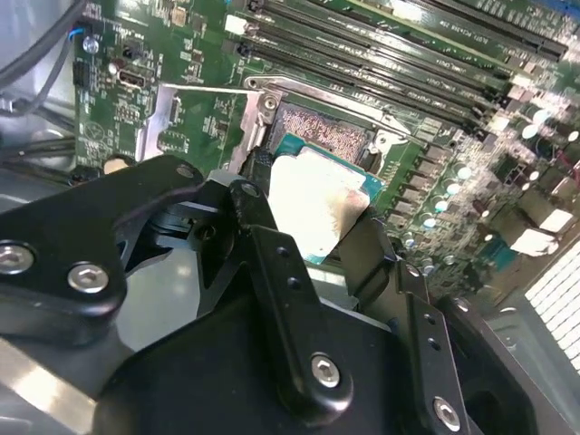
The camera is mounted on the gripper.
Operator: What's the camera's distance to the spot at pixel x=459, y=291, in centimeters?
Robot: Approximately 28.8 cm.
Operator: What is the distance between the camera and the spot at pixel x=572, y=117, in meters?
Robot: Estimated at 0.207 m.
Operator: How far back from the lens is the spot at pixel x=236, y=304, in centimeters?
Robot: Approximately 7.6 cm.
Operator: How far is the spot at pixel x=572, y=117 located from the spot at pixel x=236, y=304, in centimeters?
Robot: About 23.2 cm, straight-line.
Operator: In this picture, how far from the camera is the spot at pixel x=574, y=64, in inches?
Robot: That's 7.5 in.
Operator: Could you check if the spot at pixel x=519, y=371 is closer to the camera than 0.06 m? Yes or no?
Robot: no
